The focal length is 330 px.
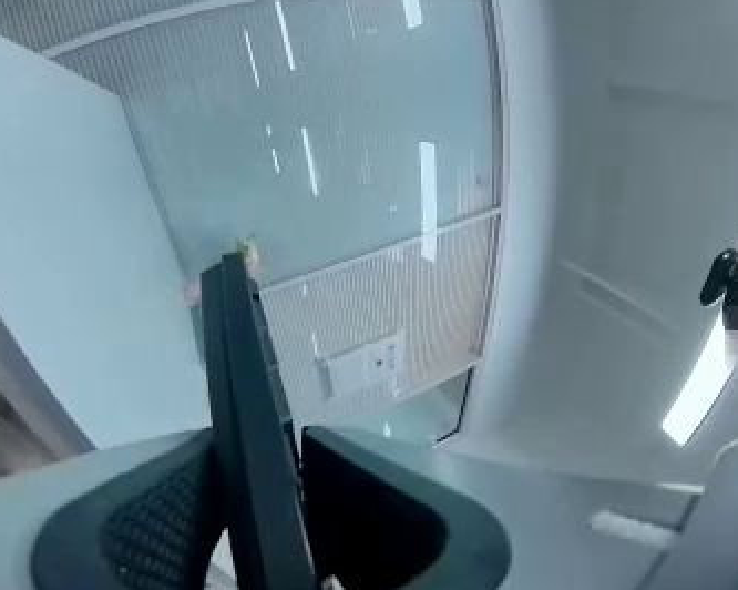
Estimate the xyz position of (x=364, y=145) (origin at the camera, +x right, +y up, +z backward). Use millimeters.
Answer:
(0, 644, -1379)

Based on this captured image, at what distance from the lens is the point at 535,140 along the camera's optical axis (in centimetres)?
189.8

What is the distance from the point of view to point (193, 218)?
115.0 cm

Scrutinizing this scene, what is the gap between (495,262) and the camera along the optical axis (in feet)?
7.12

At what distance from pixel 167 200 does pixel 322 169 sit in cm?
64.7

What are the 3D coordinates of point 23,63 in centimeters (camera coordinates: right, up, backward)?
(-42.9, 30.7, -22.3)

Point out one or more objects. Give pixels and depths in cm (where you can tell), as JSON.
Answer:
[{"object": "keyboard", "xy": [253, 440]}, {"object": "desk", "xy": [9, 240], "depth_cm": 18.6}]

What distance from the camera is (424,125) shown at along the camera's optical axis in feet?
4.86

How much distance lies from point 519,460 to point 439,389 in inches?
67.37

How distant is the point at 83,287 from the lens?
322mm

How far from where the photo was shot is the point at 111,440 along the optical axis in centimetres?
28.7

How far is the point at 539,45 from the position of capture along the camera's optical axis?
1.62 m

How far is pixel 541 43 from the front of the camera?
1627mm

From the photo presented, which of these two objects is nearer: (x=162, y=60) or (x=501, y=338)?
(x=162, y=60)

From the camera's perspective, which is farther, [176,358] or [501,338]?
[501,338]

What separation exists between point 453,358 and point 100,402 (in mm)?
2364

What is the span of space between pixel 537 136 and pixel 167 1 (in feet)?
6.68

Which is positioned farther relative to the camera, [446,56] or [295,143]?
[446,56]
